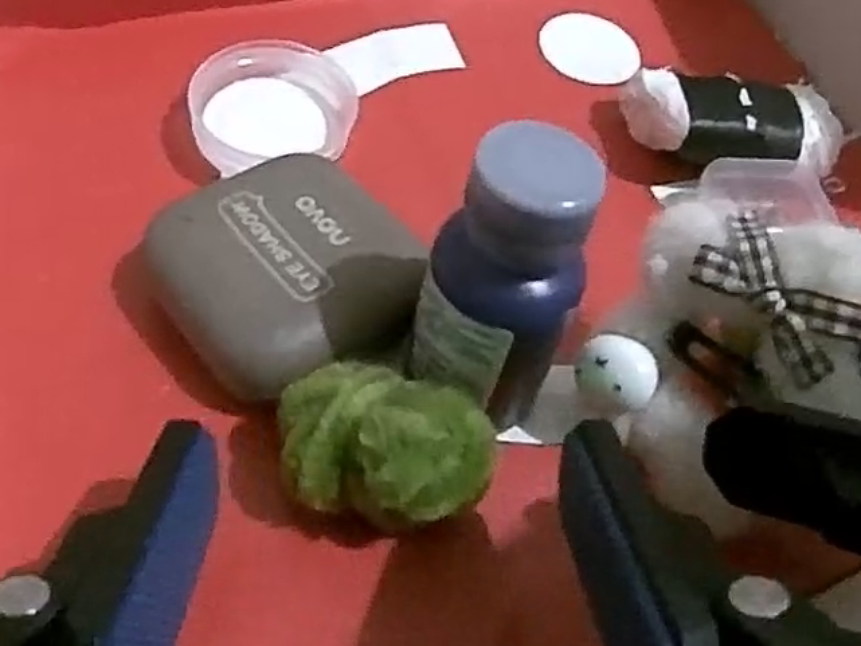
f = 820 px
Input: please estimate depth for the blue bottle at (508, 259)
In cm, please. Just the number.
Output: 12.5
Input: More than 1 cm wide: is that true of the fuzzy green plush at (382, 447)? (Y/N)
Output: Y
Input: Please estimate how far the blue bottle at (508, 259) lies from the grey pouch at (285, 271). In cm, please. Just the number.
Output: 4.6
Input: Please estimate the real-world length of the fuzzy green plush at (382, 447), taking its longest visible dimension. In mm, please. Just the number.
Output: 36
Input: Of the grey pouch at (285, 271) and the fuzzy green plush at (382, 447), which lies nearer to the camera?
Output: fuzzy green plush
